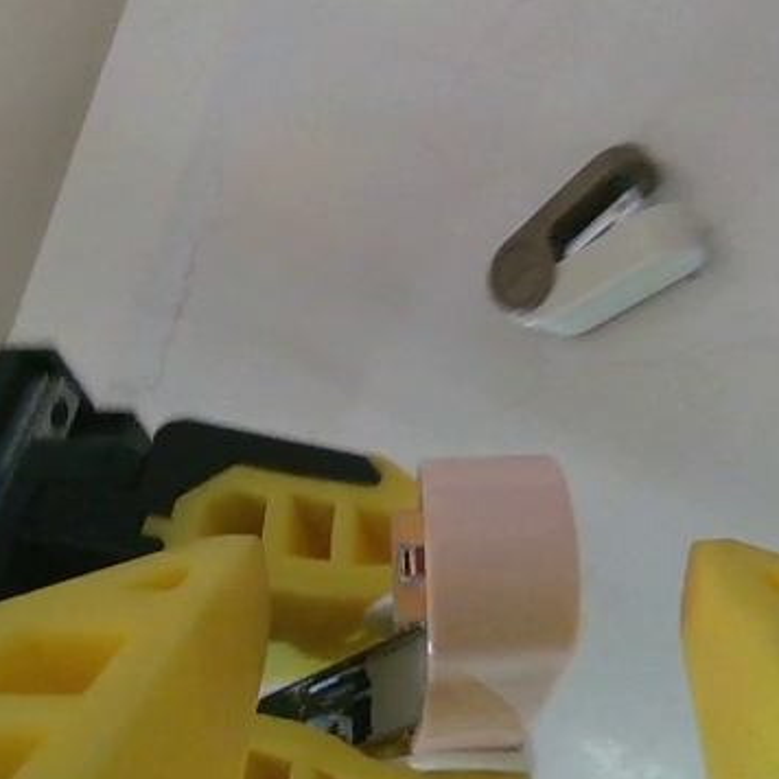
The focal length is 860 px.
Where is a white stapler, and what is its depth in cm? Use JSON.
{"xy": [602, 248], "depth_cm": 25.9}
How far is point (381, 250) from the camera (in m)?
0.36
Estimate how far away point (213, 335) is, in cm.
42.9
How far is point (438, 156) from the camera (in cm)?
35.1
